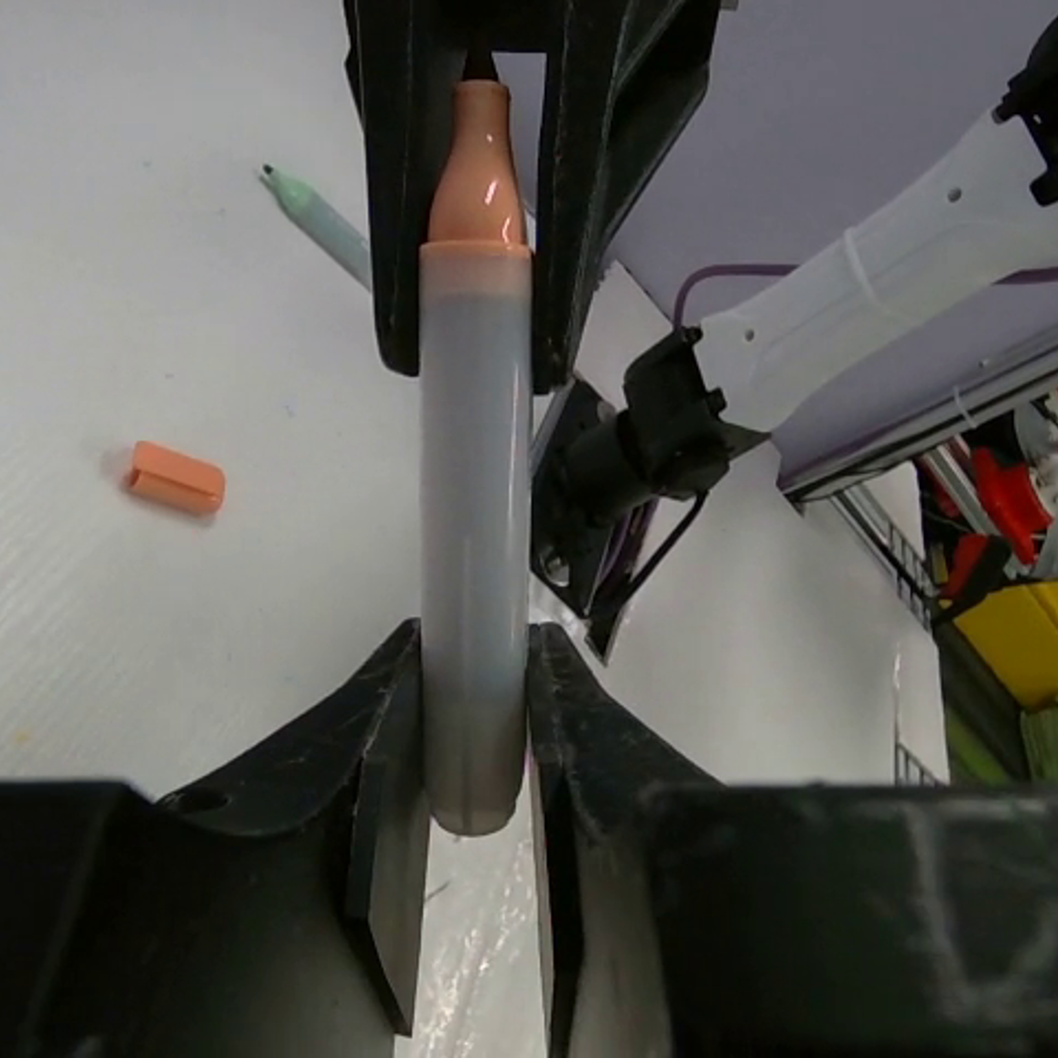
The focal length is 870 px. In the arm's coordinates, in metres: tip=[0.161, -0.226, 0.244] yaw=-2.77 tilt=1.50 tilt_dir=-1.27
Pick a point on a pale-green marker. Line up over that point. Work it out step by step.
Pale-green marker: at (305, 208)
Where the gripper would land: (42, 869)
Offset right in the picture ≈ 0.039 m
Offset up in the picture ≈ 0.384 m
Picture right, in the arm's axes = (cos(yaw), sin(yaw)) = (cos(-2.77), sin(-2.77)) = (-0.932, -0.363)
Picture up, in the arm's axes = (-sin(yaw), cos(yaw)) = (0.363, -0.932)
Move = offset right · picture right + offset up · picture up = 0.039 · (-0.932, -0.363) + 0.384 · (0.363, -0.932) = (0.103, -0.372) m
Target = tip + move = (0.161, -0.226) + (0.103, -0.372) = (0.264, -0.598) m
Distance to move = √(0.103² + (-0.372)²) = 0.386 m
Lined up before the move (within 0.02 m)? 0.386 ≥ 0.02, so no
